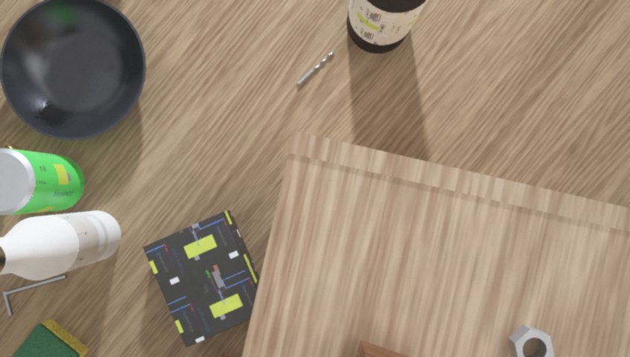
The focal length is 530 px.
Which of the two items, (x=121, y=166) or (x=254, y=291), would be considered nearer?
(x=254, y=291)

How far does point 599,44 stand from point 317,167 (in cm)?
51.4

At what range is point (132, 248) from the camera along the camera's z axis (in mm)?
643

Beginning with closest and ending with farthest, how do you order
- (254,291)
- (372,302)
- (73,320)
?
(372,302) < (254,291) < (73,320)

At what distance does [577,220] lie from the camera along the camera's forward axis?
0.297m

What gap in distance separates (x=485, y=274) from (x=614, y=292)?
0.236 ft

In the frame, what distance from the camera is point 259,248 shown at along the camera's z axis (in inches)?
25.32

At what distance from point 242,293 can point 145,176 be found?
0.612 ft

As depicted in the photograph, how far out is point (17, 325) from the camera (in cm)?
64.1

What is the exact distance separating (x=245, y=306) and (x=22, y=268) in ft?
0.749

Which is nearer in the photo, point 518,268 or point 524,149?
point 518,268

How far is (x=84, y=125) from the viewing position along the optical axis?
629mm

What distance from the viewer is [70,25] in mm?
636

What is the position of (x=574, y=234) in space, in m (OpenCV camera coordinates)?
(0.144, 0.031, 0.297)

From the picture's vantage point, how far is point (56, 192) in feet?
1.879

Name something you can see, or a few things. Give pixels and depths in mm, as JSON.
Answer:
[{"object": "can", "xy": [38, 182], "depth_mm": 532}, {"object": "nut", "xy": [527, 335], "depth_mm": 286}]

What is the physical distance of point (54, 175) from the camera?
0.567 metres

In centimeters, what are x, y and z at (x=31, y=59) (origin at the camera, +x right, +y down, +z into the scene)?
(-33.5, -14.0, 63.2)
